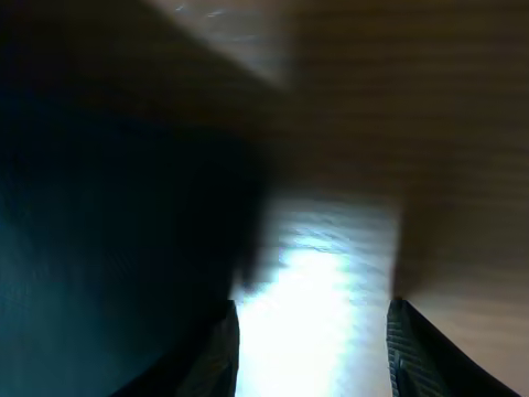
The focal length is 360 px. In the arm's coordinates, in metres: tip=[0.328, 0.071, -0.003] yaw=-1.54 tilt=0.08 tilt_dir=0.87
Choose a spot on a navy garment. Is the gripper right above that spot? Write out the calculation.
Navy garment: pixel (111, 203)
Where the gripper would land: (311, 311)
Error right in the image: about -0.051 m
Error up in the image: about 0.032 m
Image right, in the arm's axes = (cos(yaw), sin(yaw)) = (cos(-1.54), sin(-1.54)) = (0.031, -1.000)
Image up, in the arm's axes = (-sin(yaw), cos(yaw)) = (1.000, 0.031)
Move = error right * image right + error up * image up = -0.051 * (0.031, -1.000) + 0.032 * (1.000, 0.031) = (0.030, 0.052) m
New position = tip + move = (0.328, 0.071) + (0.030, 0.052) = (0.358, 0.123) m
Length of the move = sqrt(0.030^2 + 0.052^2) = 0.060 m
Lined up (within 0.02 m)? 0.060 >= 0.02, so no
